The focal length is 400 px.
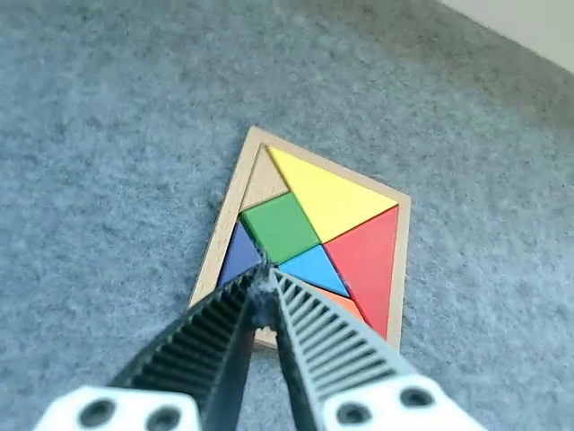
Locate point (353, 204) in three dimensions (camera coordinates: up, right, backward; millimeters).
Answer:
(7, 42, -254)

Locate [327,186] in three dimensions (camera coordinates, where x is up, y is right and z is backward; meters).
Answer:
(0.018, 0.025, -0.251)

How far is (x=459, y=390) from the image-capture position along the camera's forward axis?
0.798 ft

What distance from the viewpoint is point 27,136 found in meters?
0.200

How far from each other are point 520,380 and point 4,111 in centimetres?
33.7

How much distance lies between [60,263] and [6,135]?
70mm

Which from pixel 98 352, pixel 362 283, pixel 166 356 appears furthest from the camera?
pixel 362 283

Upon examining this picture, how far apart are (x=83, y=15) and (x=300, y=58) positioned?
0.141 metres

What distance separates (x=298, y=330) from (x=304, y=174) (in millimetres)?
159

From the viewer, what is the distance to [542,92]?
420mm

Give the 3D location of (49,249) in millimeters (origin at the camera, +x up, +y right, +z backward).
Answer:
(-15, -108, -185)

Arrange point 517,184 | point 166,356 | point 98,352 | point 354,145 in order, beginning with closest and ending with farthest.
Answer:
point 166,356 → point 98,352 → point 354,145 → point 517,184

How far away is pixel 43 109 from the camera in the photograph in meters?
0.208

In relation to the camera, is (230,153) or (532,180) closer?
(230,153)

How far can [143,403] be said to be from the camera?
7.4cm

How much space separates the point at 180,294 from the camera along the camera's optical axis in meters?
0.201

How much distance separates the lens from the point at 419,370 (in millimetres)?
238

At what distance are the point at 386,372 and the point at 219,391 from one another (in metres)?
0.035

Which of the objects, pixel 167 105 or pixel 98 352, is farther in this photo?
pixel 167 105

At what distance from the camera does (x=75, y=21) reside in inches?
9.22

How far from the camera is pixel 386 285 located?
0.241 metres

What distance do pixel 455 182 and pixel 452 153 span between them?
2.8 cm

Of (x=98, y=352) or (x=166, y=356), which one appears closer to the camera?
(x=166, y=356)
